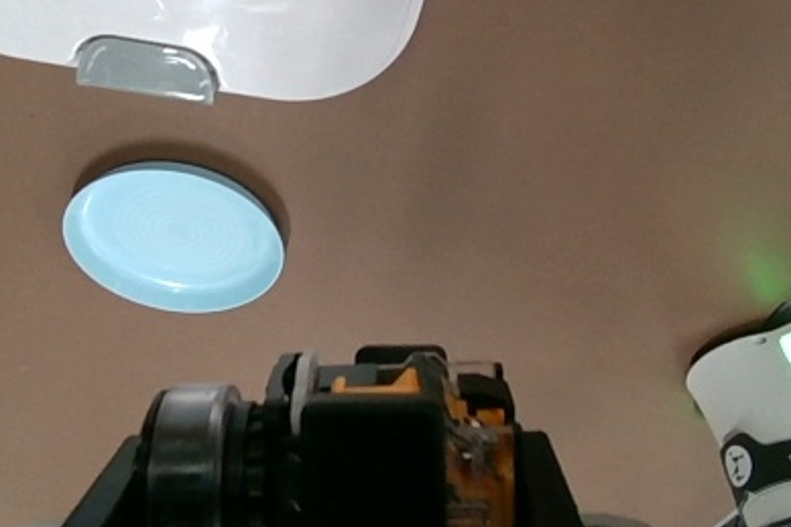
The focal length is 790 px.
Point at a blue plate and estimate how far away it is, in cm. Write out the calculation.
Location: (167, 235)
Edge pixels: (66, 215), (284, 259)
Size in the image = sqrt((284 - 66)^2 + (259 - 215)^2) = 222 px
Actual size ≈ 18.6 cm
Distance from the camera = focal length * actual size / size in the image = 790 * 18.6 / 222 = 66.2 cm
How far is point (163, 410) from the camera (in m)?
0.142
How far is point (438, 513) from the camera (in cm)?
12.4
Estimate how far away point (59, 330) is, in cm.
80.3
